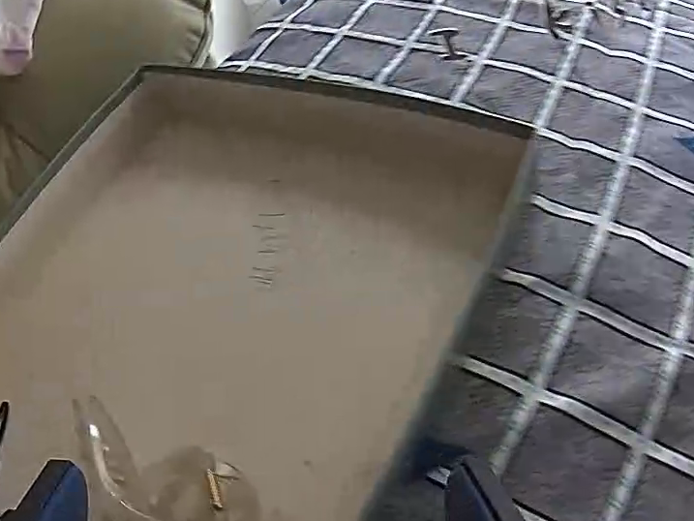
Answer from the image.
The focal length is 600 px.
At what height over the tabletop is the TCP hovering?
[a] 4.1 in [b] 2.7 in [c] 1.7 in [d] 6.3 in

[b] 2.7 in

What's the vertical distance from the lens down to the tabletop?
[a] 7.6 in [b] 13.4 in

[a] 7.6 in

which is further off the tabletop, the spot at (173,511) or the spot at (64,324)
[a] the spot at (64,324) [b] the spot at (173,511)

[b] the spot at (173,511)

